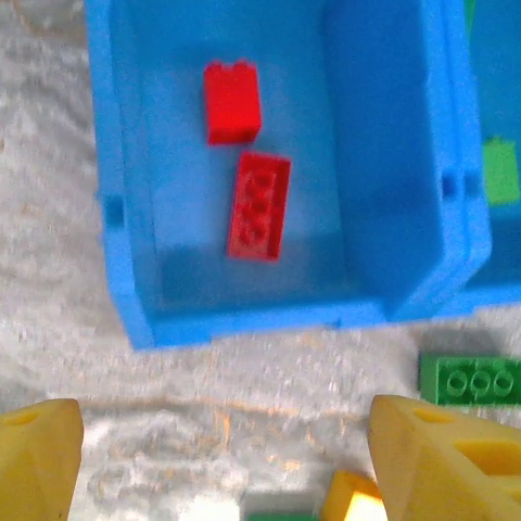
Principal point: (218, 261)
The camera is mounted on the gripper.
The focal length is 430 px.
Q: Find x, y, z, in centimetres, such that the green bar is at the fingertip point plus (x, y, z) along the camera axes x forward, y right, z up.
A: (18.7, 16.8, -4.5)
